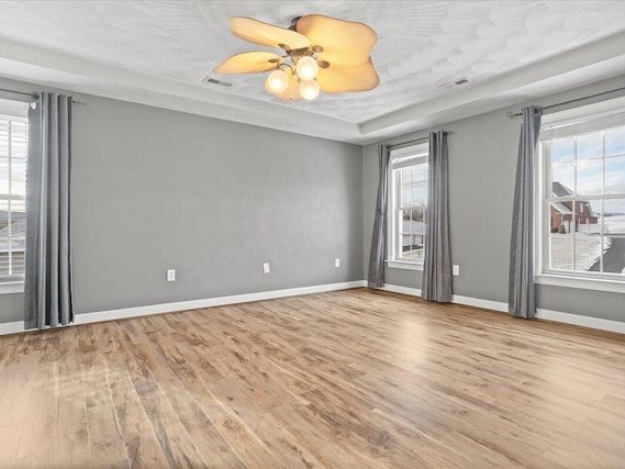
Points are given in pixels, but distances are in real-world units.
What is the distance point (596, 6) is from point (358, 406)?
10.6ft

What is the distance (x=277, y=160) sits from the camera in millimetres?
5382

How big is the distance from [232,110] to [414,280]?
11.4ft

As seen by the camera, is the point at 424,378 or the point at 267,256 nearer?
the point at 424,378

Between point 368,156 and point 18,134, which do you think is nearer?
point 18,134

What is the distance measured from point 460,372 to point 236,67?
108 inches

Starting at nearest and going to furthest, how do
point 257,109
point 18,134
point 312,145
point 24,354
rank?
point 24,354 → point 18,134 → point 257,109 → point 312,145

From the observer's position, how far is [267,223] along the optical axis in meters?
5.29

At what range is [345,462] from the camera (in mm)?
1564

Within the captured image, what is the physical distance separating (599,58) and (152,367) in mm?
4441

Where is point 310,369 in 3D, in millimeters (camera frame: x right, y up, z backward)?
(-15, -963, -2628)

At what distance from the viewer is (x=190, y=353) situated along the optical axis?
300 centimetres

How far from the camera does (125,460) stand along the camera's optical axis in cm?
160

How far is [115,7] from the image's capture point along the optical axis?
8.81ft

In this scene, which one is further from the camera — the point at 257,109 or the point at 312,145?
the point at 312,145

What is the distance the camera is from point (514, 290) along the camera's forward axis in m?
4.15

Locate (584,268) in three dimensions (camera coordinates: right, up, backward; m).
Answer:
(2.88, -0.36, -3.84)

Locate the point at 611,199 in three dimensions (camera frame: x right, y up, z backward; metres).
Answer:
(2.99, 0.35, -3.63)

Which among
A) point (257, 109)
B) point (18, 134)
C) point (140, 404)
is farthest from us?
point (257, 109)

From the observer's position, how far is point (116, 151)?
415 centimetres

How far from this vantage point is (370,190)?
20.5ft

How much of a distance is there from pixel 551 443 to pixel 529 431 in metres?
0.11

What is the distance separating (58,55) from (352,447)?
13.1ft
